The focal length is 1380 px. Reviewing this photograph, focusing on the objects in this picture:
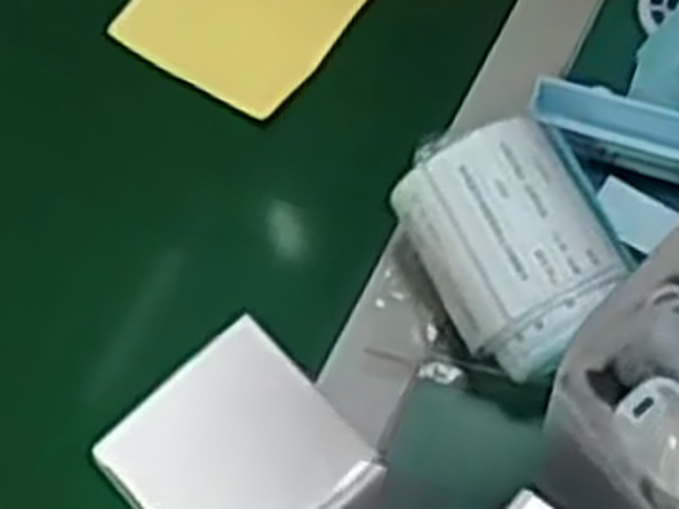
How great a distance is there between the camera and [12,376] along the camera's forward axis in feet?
2.58

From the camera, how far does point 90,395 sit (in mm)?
800

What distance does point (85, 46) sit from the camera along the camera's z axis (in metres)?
0.79

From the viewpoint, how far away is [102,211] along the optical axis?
30.88 inches

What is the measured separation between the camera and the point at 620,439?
1.505 ft

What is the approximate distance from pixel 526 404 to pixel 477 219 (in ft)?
0.32

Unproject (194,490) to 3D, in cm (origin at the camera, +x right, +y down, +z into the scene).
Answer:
(-4.8, 7.8, 46.7)

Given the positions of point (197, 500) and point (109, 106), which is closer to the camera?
point (197, 500)

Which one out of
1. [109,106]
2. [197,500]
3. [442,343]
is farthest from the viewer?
[109,106]

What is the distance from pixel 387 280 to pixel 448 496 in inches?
4.37

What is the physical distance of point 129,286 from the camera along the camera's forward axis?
2.600 feet

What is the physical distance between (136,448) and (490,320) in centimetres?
18.2

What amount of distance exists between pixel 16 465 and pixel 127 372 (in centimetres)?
7.8

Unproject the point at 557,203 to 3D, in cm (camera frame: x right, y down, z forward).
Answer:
(9.5, -2.2, 59.6)

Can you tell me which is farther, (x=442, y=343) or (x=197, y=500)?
(x=442, y=343)

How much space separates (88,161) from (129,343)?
10.5 cm

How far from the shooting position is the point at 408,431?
0.63 meters

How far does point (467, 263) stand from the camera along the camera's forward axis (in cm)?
59.7

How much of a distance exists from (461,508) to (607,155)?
0.613ft

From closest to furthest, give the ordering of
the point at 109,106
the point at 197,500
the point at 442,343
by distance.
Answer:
the point at 197,500
the point at 442,343
the point at 109,106

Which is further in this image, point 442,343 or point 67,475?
point 67,475

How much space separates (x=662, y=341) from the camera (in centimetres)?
50.3

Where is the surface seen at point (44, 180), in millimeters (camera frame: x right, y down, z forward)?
(-163, -41, 780)
